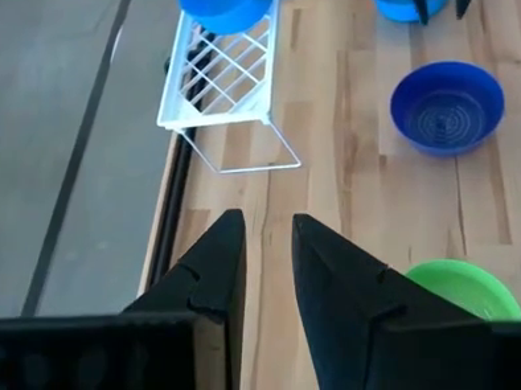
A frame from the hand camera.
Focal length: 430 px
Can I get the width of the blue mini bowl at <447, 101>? 11.4 cm
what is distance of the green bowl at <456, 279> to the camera 42.5 cm
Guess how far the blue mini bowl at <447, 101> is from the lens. 53.2 cm
